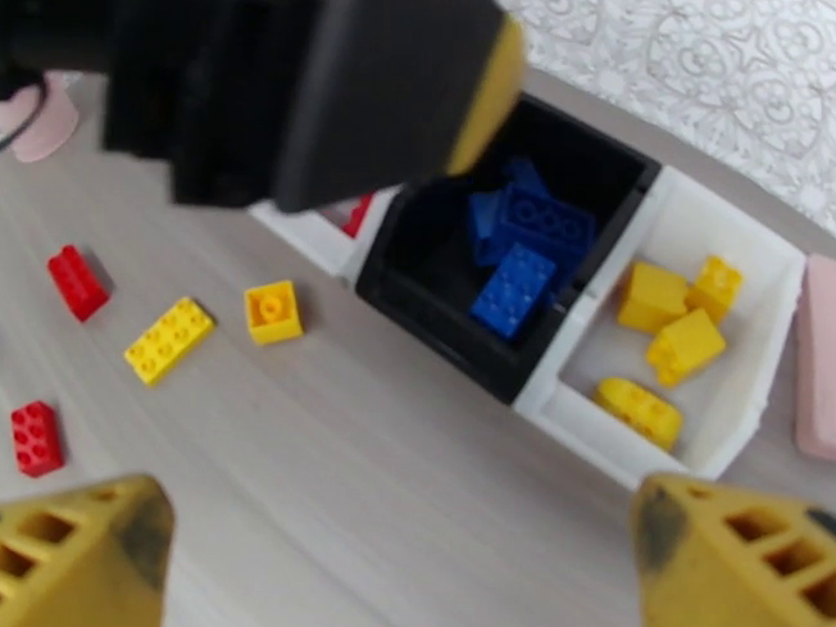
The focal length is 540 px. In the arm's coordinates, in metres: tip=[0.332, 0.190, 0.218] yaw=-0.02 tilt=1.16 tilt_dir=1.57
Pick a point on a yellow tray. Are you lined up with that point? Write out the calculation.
Yellow tray: at (616, 440)
Going straight down, the gripper lands at: (429, 580)
Offset right in the image ≈ 0.101 m
Offset up in the image ≈ 0.065 m
Image right, in the arm's axes = (cos(yaw), sin(yaw)) = (cos(-0.02), sin(-0.02)) = (1.000, -0.020)
Image up, in the arm's axes = (-sin(yaw), cos(yaw)) = (0.020, 1.000)
Move = offset right × image right + offset up × image up = 0.101 × (1.000, -0.020) + 0.065 × (0.020, 1.000) = (0.102, 0.063) m
Target = tip + move = (0.332, 0.190) + (0.102, 0.063) = (0.434, 0.253) m
Distance to move = √(0.102² + 0.063²) = 0.120 m
Lined up (within 0.02 m)? 0.120 ≥ 0.02, so no
